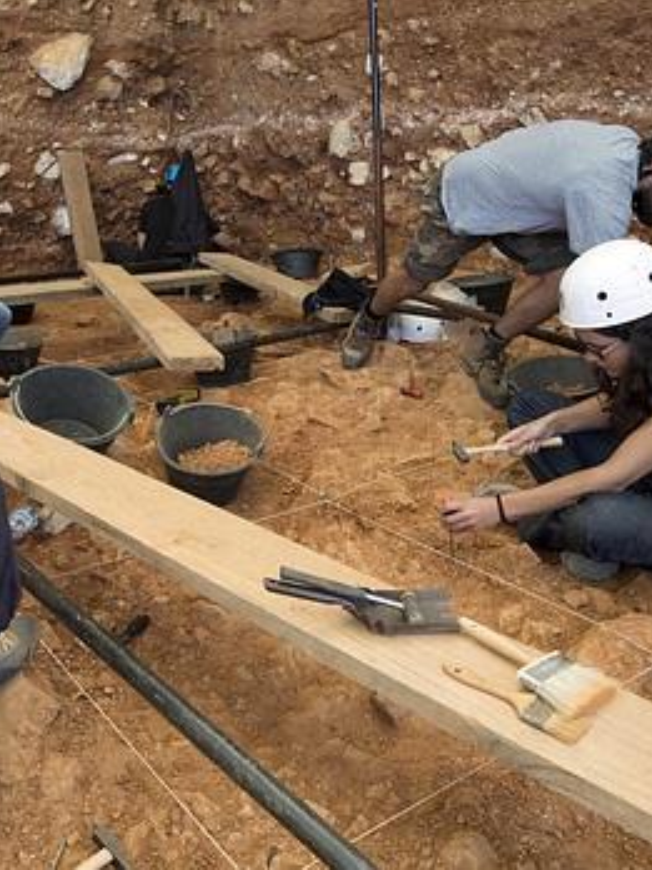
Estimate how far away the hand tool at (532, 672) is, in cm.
152.7
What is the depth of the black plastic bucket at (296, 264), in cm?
582.0
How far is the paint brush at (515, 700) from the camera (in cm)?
146.2
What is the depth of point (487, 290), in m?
4.836
